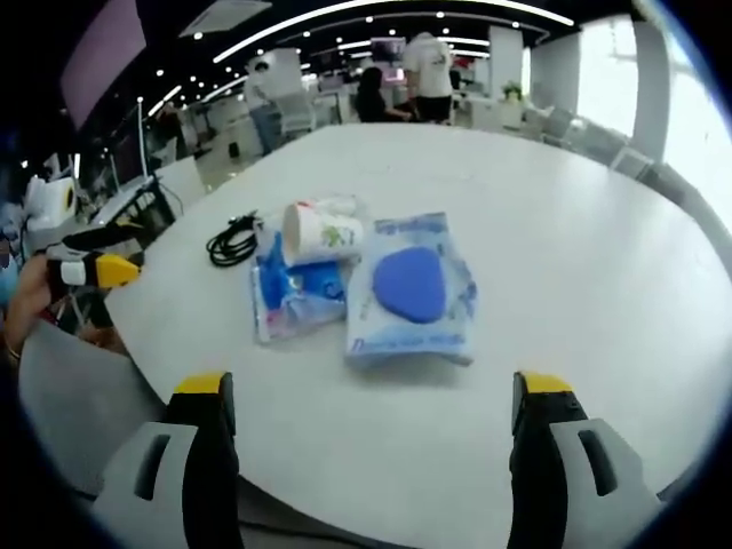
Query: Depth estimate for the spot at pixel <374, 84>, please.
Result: 1907 millimetres
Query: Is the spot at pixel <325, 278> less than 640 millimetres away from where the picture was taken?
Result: yes
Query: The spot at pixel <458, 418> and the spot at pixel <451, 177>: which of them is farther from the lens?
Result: the spot at pixel <451, 177>
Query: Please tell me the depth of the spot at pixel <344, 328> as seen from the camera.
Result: 234 millimetres
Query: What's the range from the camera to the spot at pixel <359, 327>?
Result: 206 millimetres
